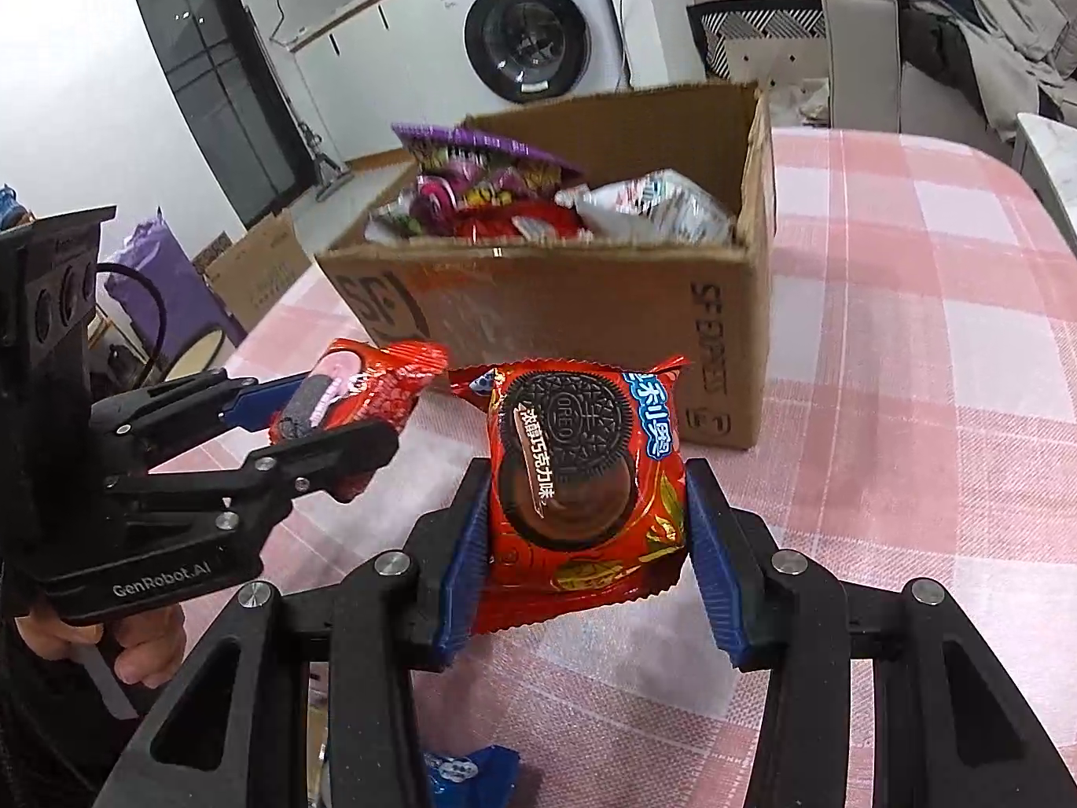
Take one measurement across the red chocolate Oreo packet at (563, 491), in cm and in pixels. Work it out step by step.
Physical size ≈ 4.4 cm
Edges: (487, 498), (685, 482)
Apparent size = √((685 - 487)² + (498 - 482)²) = 199 px
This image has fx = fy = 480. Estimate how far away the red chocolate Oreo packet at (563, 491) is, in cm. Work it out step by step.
Distance from the camera = focal length · physical size / apparent size = 480 · 4.4 / 199 = 10.6 cm
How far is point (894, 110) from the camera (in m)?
0.94
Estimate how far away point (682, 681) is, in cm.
13.1
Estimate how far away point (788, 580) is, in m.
0.07
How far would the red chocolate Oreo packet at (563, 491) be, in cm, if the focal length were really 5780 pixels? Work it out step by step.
Distance from the camera = focal length · physical size / apparent size = 5780 · 4.4 / 199 = 127.8 cm
